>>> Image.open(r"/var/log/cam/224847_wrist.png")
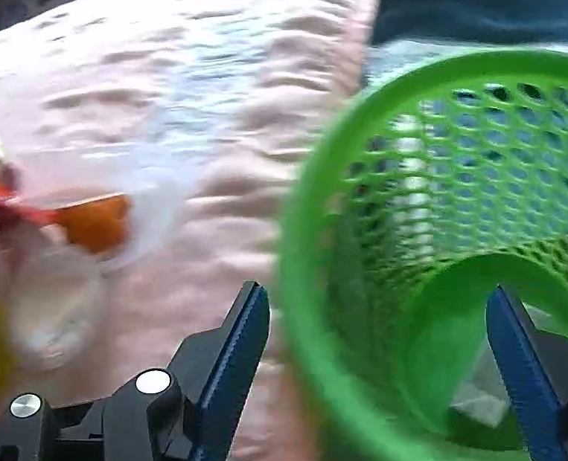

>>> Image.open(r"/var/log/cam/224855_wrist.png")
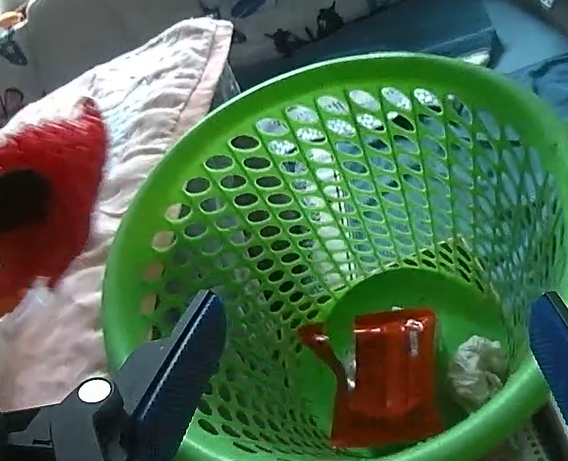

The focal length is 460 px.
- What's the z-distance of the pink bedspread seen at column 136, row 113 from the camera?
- 433 mm.
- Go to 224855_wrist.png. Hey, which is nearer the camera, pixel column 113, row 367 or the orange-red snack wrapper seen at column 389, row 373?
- Pixel column 113, row 367.
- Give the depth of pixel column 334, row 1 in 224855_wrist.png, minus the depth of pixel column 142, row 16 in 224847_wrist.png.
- 579 mm.
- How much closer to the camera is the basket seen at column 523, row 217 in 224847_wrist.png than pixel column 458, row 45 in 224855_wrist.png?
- 424 mm.
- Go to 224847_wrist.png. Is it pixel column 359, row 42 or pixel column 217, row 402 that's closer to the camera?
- Pixel column 217, row 402.
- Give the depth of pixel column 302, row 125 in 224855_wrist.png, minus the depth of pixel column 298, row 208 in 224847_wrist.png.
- 95 mm.
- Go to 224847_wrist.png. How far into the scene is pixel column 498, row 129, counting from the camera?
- 290 mm.
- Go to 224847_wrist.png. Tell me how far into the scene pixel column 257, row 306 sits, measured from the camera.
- 113 mm.
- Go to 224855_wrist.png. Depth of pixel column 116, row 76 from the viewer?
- 548 mm.
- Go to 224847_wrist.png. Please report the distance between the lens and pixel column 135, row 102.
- 361 mm.
